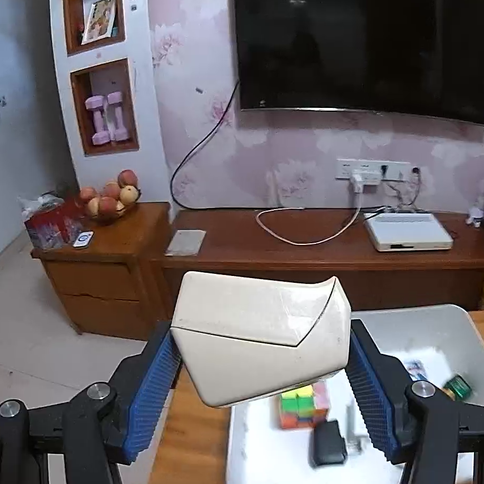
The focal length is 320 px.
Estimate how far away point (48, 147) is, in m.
2.141
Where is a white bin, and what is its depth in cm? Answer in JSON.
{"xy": [475, 338], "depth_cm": 33.2}
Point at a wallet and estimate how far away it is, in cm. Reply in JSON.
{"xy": [328, 444], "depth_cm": 29.7}
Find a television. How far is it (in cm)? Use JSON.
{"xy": [362, 38], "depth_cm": 95.1}
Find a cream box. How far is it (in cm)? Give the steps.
Location: (262, 338)
Edge pixels: (258, 398), (262, 279)
Size in pixels = √((262 − 258)² + (398 − 279)²) = 119 px
True size ≈ 3.8 cm
Distance from the camera = focal length × true size ÷ size in pixels = 320 × 3.8 ÷ 119 = 10.2 cm
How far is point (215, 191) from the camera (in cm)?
140.3
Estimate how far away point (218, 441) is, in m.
0.327
